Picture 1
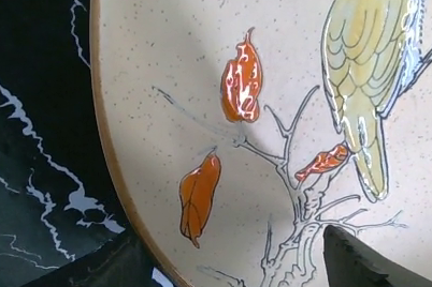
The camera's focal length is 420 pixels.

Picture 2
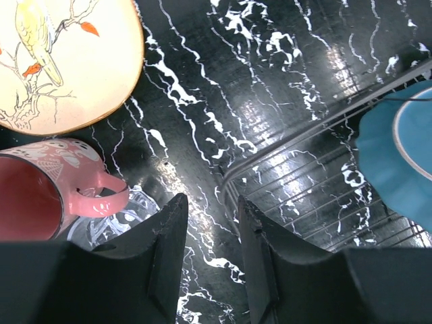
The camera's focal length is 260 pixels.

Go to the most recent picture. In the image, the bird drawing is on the left.
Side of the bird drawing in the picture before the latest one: right.
